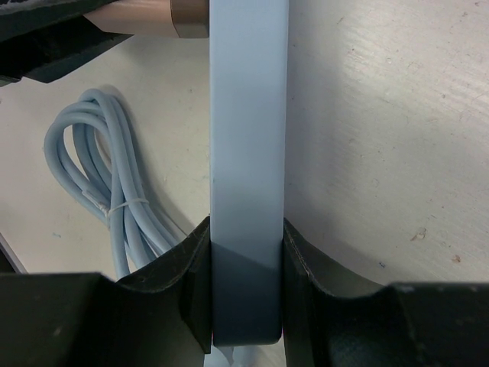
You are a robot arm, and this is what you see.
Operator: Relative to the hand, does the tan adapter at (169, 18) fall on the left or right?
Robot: left
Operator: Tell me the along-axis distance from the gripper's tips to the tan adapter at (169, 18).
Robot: 3.6 centimetres
